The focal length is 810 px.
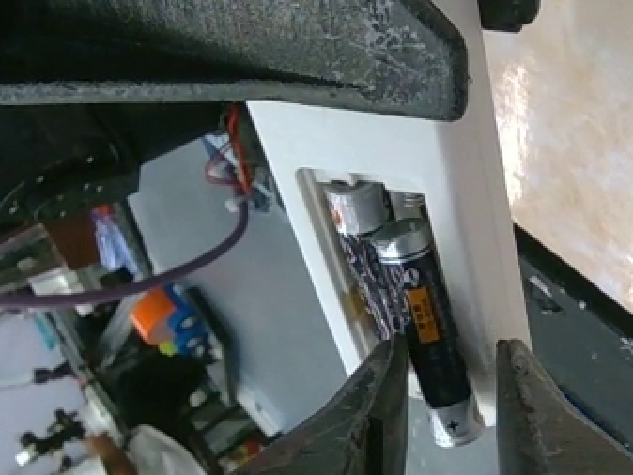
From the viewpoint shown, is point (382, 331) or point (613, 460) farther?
point (382, 331)

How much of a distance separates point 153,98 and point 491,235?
5.6 cm

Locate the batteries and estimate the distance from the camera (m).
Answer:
(359,237), 0.139 m

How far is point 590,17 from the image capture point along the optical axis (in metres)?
0.225

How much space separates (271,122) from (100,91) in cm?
2.6

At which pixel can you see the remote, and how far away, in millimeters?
(466, 186), 124 millimeters

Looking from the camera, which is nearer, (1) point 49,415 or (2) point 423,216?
(2) point 423,216

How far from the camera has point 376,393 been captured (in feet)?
0.373

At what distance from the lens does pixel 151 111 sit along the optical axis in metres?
0.461

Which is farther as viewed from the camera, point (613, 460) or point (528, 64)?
point (528, 64)

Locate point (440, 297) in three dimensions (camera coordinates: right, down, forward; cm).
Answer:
(2.2, 1.0, 13.8)

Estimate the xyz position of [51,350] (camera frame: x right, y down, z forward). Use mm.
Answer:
(-1058, 463, 3590)

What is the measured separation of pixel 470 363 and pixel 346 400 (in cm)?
4.2

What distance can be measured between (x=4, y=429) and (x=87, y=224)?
258.4 cm

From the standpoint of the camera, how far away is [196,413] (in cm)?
343.6

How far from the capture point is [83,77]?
0.122 meters

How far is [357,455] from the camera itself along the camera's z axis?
0.310 feet

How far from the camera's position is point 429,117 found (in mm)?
108

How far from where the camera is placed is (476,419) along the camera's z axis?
151 millimetres
